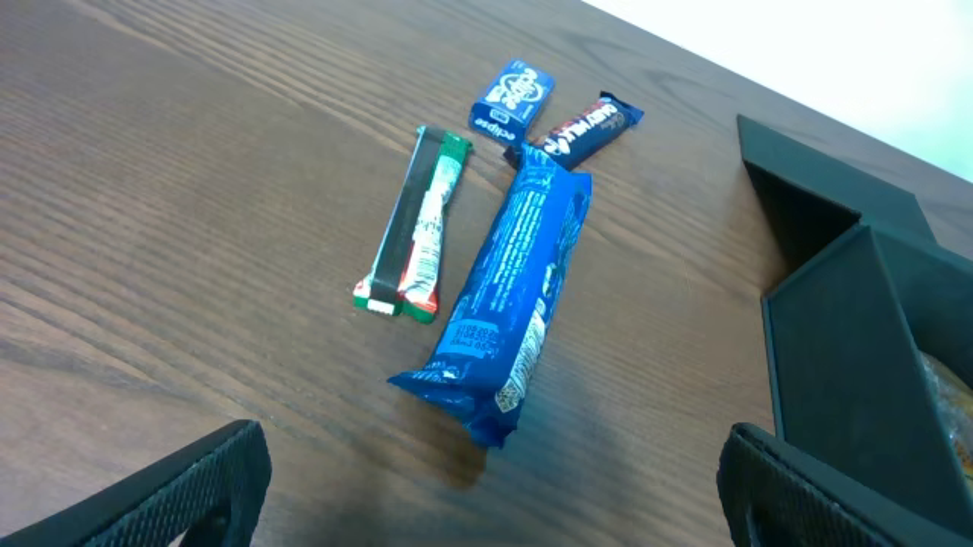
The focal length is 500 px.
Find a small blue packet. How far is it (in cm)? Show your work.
Position in the image: (505, 111)
Edge pixels: (486, 88), (535, 116)
Apparent span = √((535 - 486)² + (116 - 88)²) = 56 px
Real span ≈ 3.9 cm
Depth = focal length · real span / apparent span = 500 · 3.9 / 56 = 34.8 cm
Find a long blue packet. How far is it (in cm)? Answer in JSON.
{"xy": [472, 380], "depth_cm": 18.9}
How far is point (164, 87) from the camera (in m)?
0.283
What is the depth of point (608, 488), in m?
0.220
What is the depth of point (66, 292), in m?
0.201
